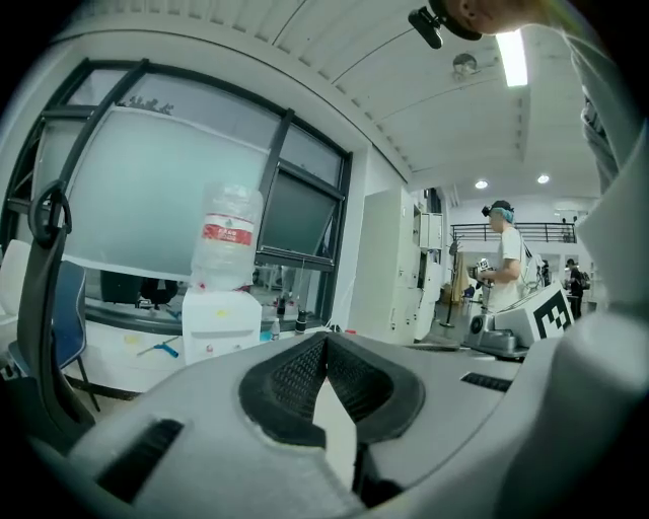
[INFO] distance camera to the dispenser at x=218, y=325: 0.47 metres
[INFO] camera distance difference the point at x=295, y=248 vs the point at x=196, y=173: 0.59 metres
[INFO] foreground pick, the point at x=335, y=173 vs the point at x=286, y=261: The point at x=286, y=261
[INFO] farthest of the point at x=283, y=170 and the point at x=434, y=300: The point at x=434, y=300
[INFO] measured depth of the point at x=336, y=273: 1.69 metres
